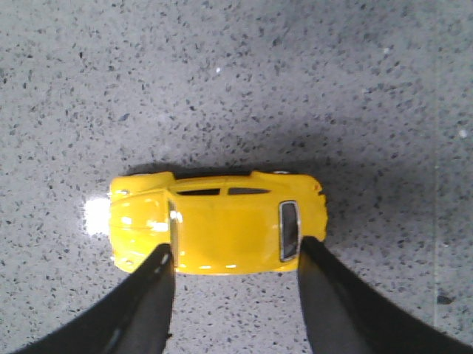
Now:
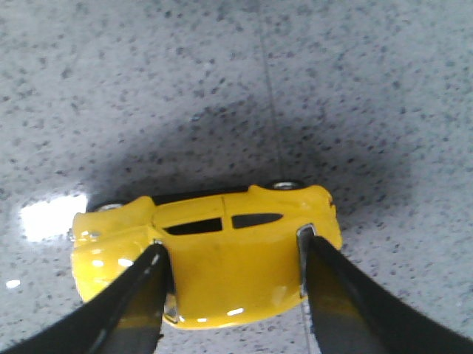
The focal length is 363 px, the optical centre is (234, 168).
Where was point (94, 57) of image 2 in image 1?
[302, 31]
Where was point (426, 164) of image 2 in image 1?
out of view
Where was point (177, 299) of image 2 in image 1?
moved
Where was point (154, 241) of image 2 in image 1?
moved
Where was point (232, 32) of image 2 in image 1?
[415, 25]
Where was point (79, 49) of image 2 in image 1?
[292, 23]
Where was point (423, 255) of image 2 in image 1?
out of view
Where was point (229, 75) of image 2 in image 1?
[406, 59]
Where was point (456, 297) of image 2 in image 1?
out of view
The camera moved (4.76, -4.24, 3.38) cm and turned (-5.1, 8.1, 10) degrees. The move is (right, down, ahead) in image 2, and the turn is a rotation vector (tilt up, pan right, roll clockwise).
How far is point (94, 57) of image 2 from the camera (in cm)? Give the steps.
In image 1: (302, 31)
Lens distortion: small
Corrected for the turn = (302, 31) rotated by (5.1, -8.1, -10) degrees = (224, -11)
Shift in x = 224 − 94 = 130 px
Pixels from centre = 224 − 234 = -10 px
Depth = (focal length × move right − pixels from centre × move ahead) ÷ shift = (363 × 4.76 − (-10) × 3.38) ÷ 130 = (1727.88 − (-33.8)) ÷ 130 = 1761.68 ÷ 130 = 13.6 cm
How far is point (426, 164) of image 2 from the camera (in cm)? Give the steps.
In image 1: out of view, so can't triangulate
Depth ≈ 16.3 cm
